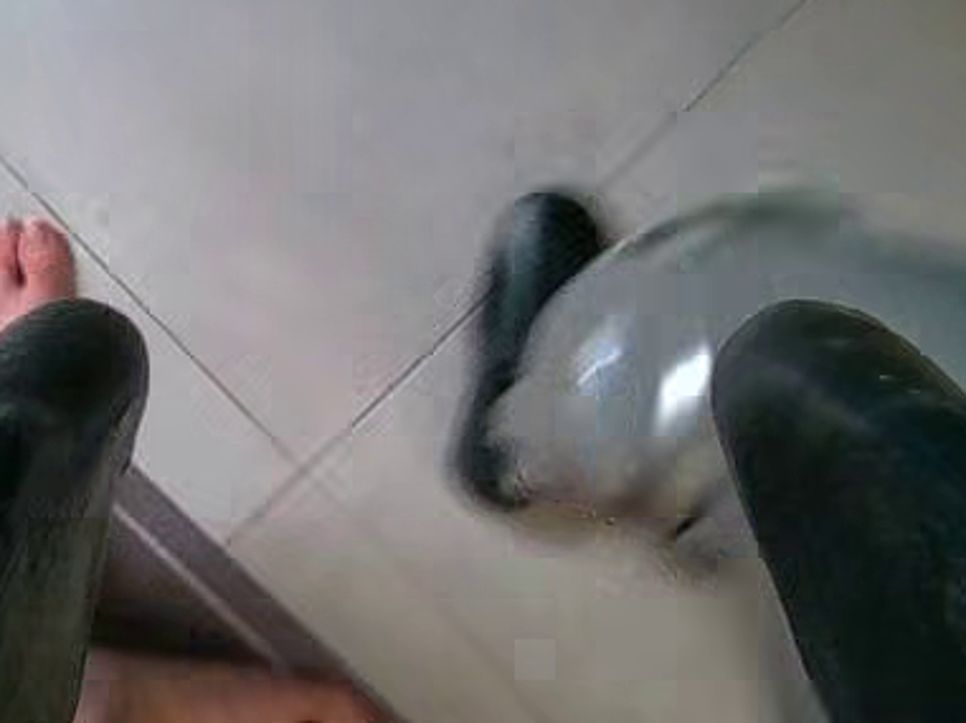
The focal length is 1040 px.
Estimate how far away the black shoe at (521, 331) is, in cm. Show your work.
Physical size ≈ 18.8 cm
Edges: (471, 492), (565, 195)
Size in pixels = √((565 - 471)² + (492 - 195)²) = 312 px
Distance = focal length · physical size / size in pixels = 1040 · 18.8 / 312 = 62.7 cm
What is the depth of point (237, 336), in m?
0.65
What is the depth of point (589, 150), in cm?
61.6
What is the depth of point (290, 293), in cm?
64.0
